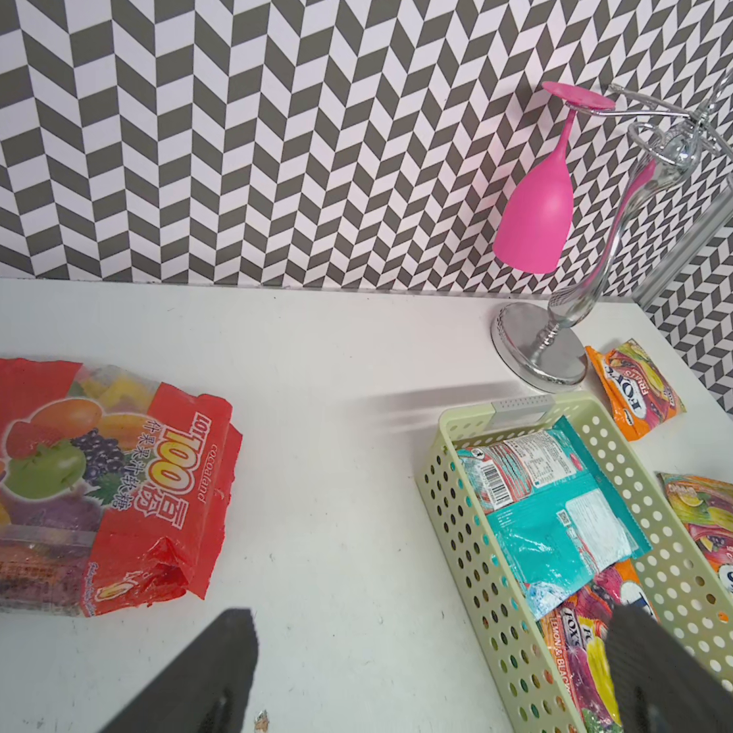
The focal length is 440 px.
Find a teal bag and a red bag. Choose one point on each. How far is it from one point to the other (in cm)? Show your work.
Teal bag: pixel (568, 531), depth ≈ 38.1 cm
Red bag: pixel (50, 498), depth ≈ 25.8 cm
Difference across the image ≈ 35.2 cm
Depth difference = 38.1 − 25.8 = 12.3 cm
Total distance = √(difference across the image² + depth difference²) = √(35.2² + 12.3²) = 37.3 cm
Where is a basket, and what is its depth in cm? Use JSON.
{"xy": [695, 608], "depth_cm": 40.3}
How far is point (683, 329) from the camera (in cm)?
89.5
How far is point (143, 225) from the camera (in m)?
0.42
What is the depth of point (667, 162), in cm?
45.0
